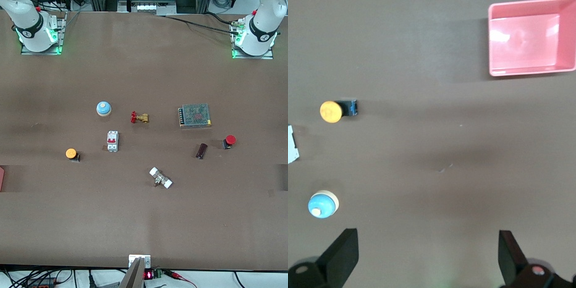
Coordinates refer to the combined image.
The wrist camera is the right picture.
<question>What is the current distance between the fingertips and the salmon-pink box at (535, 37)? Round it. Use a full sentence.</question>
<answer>From the fingertips, the distance to the salmon-pink box at (535, 37) comes to 17 inches.</answer>
